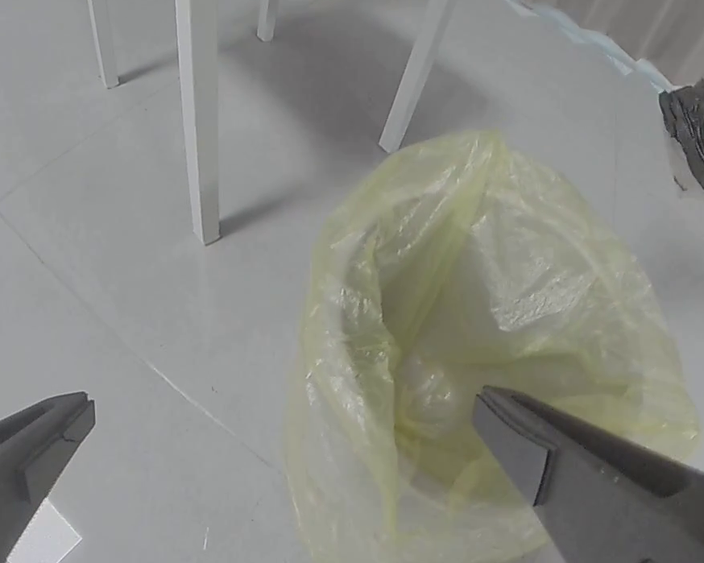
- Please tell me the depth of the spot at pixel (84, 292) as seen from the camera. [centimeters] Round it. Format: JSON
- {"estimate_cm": 43}
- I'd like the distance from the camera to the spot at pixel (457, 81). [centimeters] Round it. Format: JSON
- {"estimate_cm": 82}
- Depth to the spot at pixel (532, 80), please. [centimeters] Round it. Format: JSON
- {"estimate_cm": 91}
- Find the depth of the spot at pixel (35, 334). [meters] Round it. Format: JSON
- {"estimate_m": 0.39}
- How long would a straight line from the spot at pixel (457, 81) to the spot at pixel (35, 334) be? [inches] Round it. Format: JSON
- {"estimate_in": 34}
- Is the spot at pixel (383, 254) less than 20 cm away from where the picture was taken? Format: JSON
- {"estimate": false}
